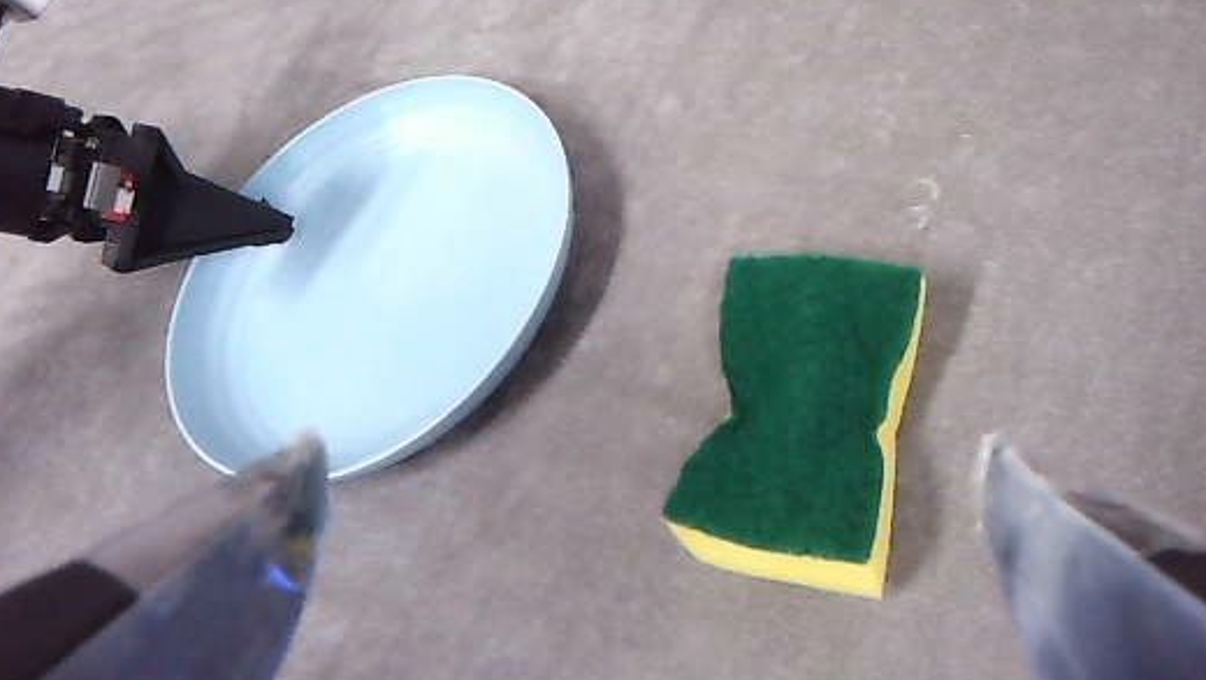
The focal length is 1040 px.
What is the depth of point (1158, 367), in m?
0.322
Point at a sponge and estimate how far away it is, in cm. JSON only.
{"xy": [801, 414], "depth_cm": 32.2}
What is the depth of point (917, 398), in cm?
34.7
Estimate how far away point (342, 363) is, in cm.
45.3
